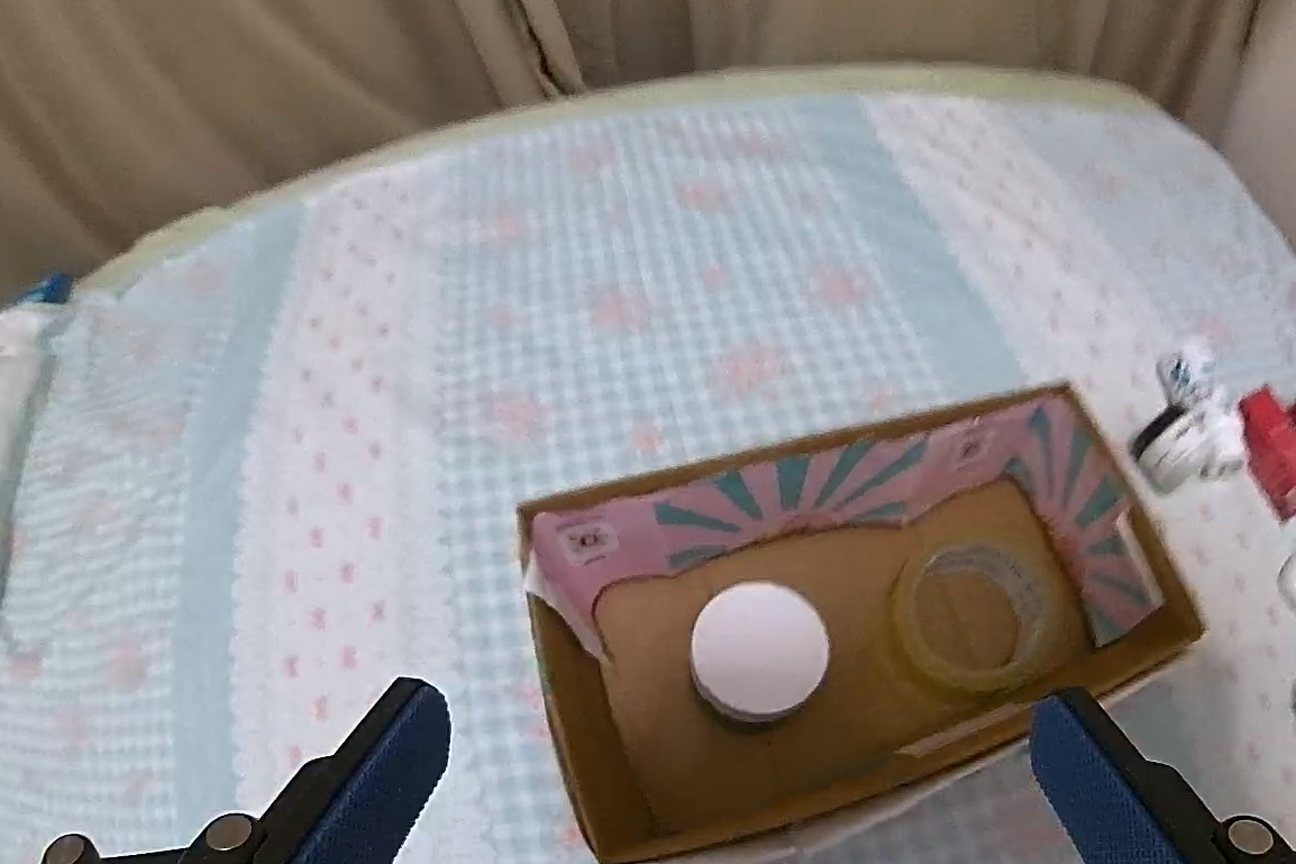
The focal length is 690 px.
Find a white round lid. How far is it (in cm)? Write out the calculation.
Pixel: (757, 637)
Endpoints: (760, 581), (760, 720)
Span in the image = 720 - 581 = 139 px
True span ≈ 7.2 cm
Depth = focal length × true span / span in the image = 690 × 7.2 / 139 = 35.7 cm
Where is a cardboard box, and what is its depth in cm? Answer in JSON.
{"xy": [658, 774], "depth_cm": 35.7}
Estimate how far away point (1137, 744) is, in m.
0.365
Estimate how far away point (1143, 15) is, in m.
0.691
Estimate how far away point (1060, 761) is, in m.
0.094
